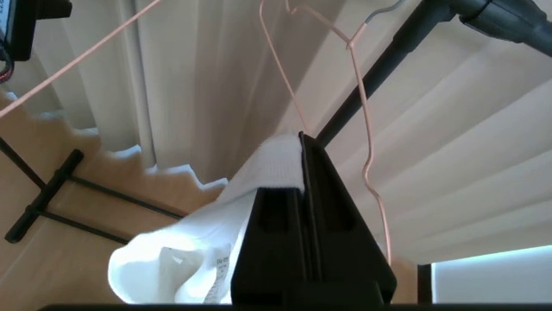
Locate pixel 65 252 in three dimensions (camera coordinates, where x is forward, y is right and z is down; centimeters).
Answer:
(98.9, -74.0, 34.1)

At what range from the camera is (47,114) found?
1.154 meters

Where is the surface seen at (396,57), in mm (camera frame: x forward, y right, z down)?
(258, 116, -93)

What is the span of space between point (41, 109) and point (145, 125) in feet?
1.558

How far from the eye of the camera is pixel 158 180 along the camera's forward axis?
123.3 cm

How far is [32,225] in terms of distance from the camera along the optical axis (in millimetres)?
996

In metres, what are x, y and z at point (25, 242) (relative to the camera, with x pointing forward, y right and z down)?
(0.965, -0.859, 0.297)

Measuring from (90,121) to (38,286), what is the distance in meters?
0.606

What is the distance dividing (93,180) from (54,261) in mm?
324

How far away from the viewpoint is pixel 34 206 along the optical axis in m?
1.019

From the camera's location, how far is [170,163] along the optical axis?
1257mm

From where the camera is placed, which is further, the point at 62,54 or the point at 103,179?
the point at 103,179

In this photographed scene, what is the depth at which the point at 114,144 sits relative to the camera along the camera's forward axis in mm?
1177

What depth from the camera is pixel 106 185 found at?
1.154 m

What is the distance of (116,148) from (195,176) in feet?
1.163

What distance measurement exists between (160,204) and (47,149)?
1.643 ft

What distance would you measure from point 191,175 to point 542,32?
1248mm

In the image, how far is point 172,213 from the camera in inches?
46.86

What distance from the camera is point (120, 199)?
3.763ft
